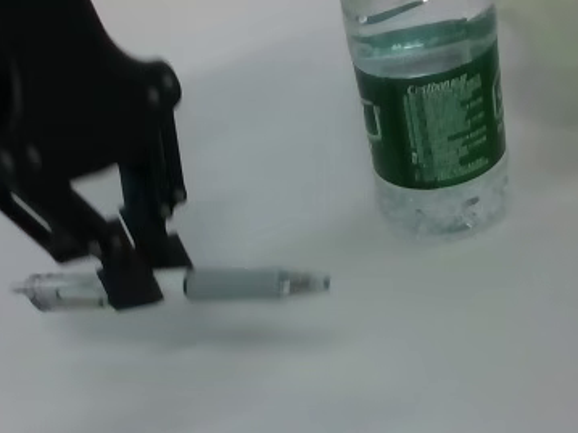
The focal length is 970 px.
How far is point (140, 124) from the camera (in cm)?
33.5
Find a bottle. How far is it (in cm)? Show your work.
Pixel: (419, 10)
Edge pixels: (357, 74), (498, 63)
Apparent size = √((498 − 357)² + (74 − 63)²) = 141 px
True size ≈ 5.6 cm
Distance from the camera = focal length × true size / apparent size = 970 × 5.6 / 141 = 38.5 cm
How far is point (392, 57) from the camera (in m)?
0.379
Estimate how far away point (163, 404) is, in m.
0.389
